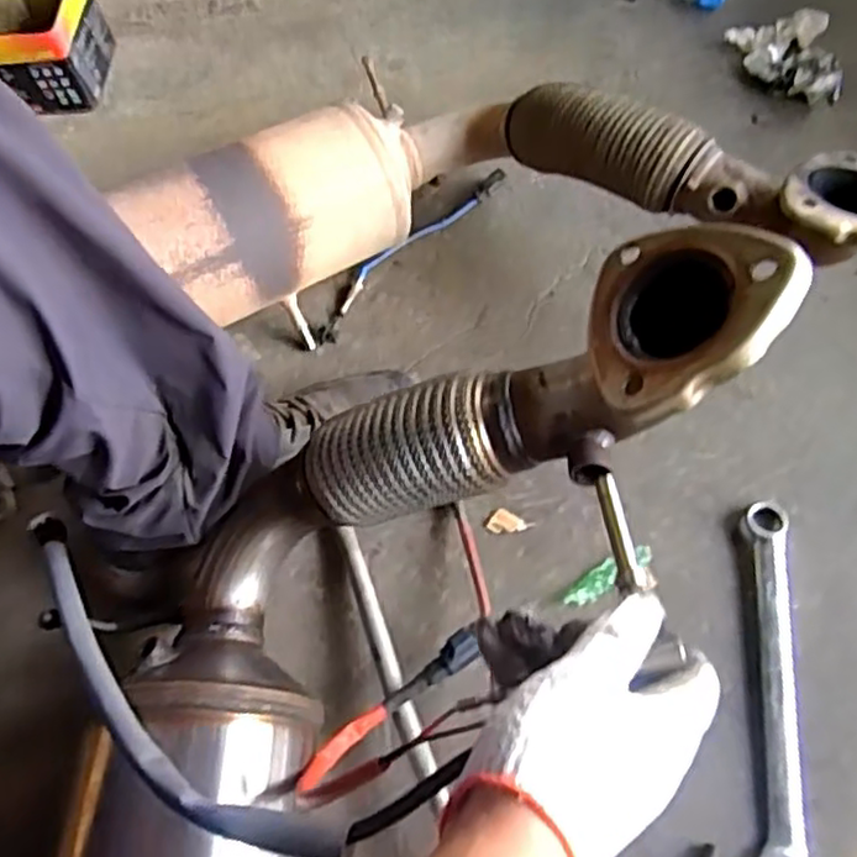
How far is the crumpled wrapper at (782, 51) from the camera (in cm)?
94.0
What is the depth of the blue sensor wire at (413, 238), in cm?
82.7
